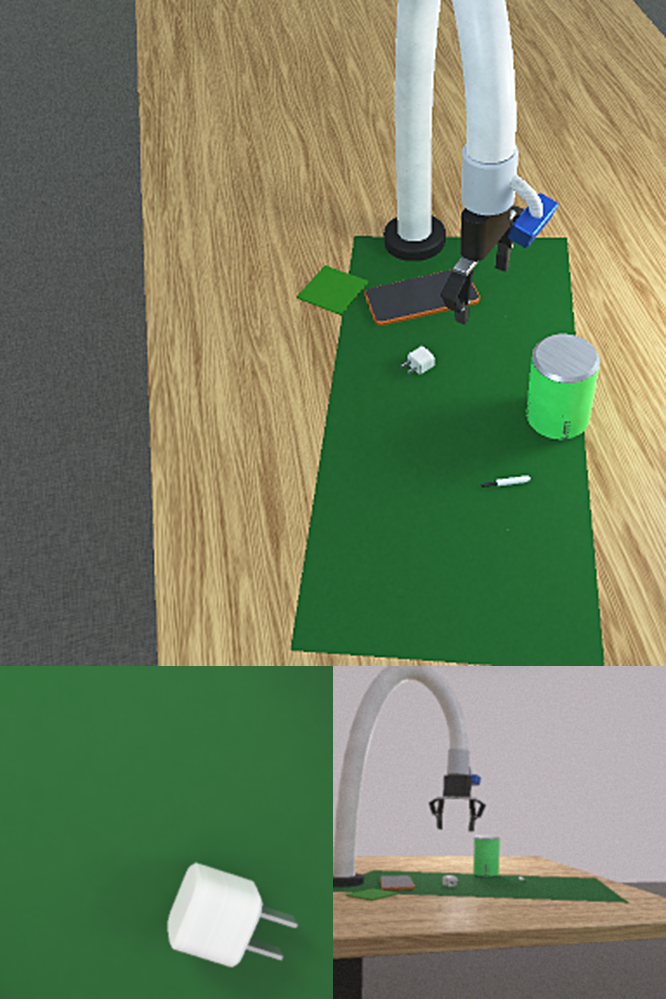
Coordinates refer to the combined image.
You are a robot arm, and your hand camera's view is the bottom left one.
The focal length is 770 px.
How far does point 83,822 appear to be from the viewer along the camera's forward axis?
262 mm

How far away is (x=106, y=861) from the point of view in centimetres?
26.8

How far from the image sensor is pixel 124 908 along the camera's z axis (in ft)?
0.900

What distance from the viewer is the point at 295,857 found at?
0.272m

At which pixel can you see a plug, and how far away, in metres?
(220, 916), 0.253 metres
